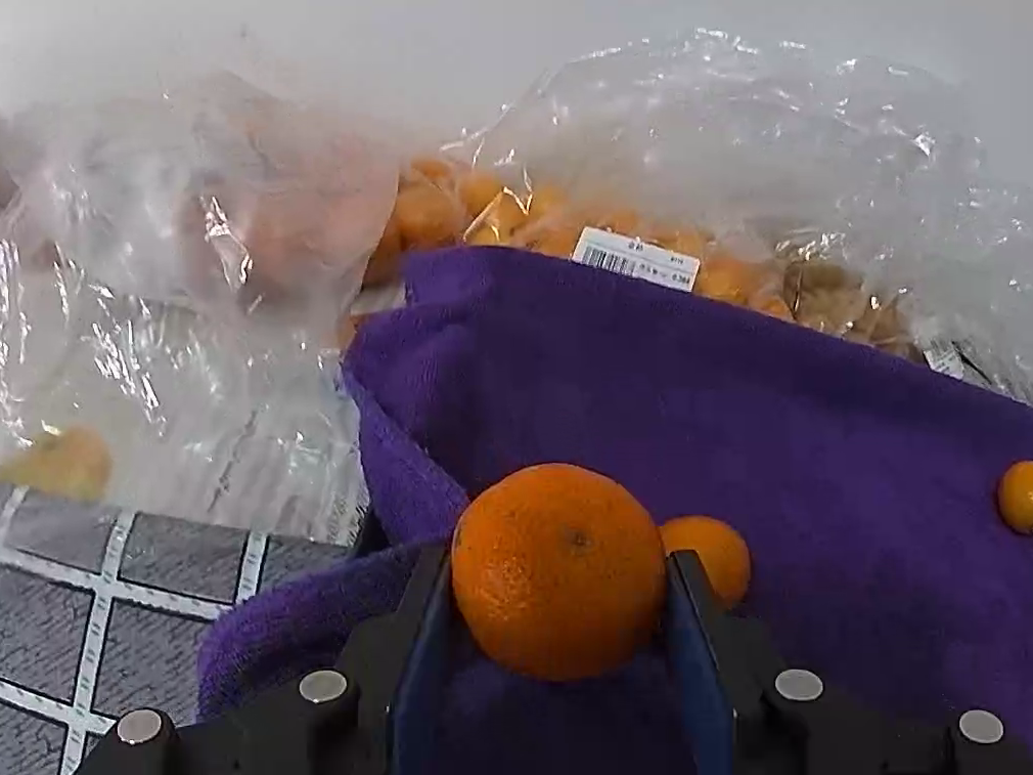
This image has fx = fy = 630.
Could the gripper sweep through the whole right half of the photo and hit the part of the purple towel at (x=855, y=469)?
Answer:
yes
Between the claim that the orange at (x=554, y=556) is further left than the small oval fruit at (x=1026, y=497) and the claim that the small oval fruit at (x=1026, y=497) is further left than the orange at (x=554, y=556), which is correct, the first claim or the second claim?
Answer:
the first claim
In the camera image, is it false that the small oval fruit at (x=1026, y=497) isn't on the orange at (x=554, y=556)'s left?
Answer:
no
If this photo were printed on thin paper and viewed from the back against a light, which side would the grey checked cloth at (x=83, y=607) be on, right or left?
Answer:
right
